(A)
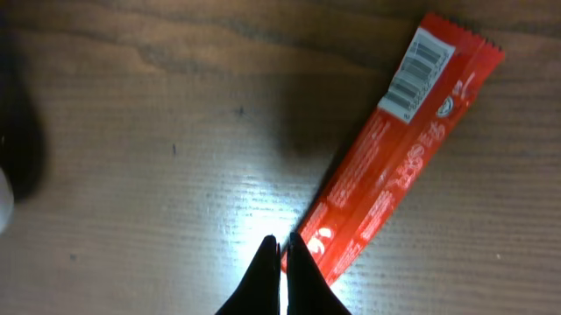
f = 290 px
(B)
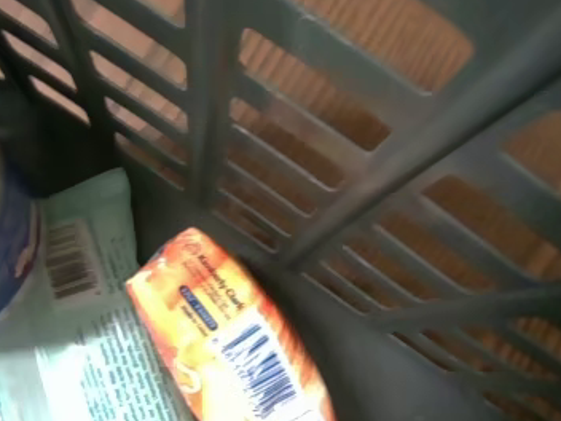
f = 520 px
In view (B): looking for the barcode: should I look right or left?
Left.
